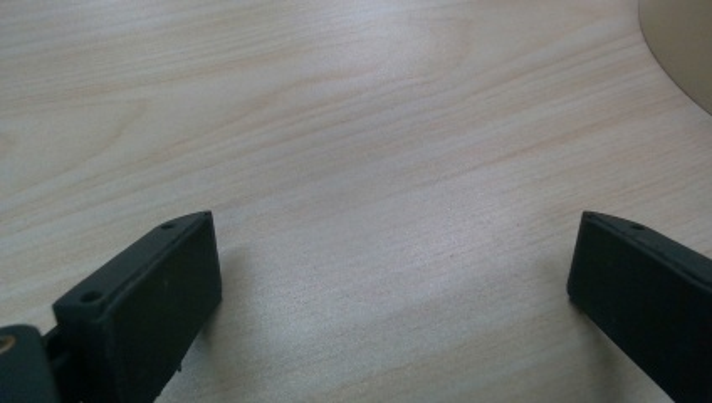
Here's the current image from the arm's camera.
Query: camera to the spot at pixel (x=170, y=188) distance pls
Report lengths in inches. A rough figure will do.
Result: 5
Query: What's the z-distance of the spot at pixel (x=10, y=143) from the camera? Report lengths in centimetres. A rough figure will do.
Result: 15
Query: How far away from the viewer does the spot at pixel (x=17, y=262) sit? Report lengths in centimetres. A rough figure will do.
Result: 13
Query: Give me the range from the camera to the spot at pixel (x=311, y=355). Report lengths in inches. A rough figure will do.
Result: 5
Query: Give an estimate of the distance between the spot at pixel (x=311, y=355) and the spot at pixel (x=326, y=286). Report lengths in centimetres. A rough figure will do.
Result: 2
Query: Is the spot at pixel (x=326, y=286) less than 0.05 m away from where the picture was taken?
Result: no
